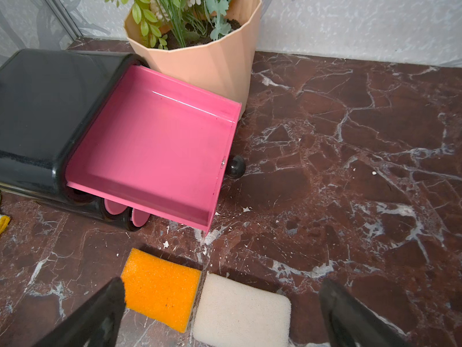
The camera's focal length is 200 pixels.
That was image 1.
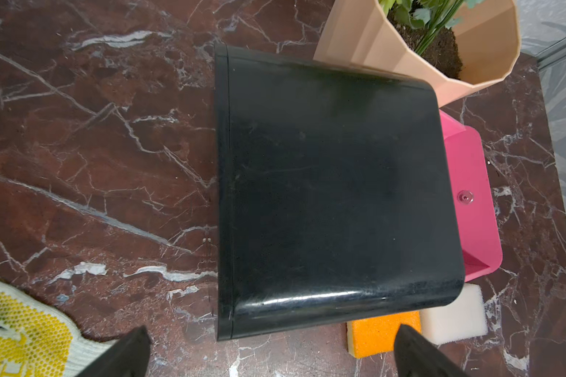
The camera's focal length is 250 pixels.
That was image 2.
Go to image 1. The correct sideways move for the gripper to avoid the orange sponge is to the right.
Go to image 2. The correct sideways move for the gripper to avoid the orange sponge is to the left.
